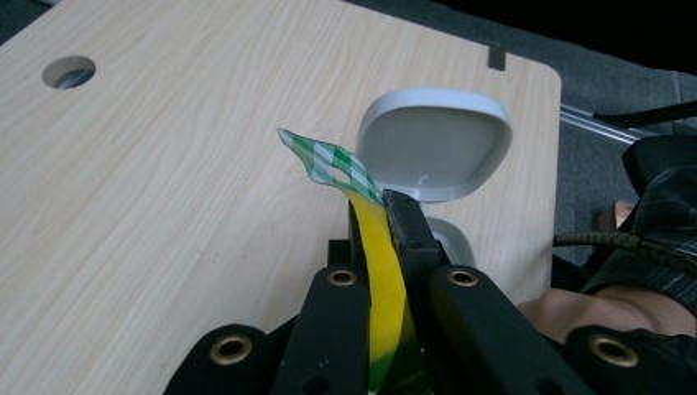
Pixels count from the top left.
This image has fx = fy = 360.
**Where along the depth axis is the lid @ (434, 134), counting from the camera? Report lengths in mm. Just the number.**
176

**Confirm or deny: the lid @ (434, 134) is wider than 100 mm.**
no

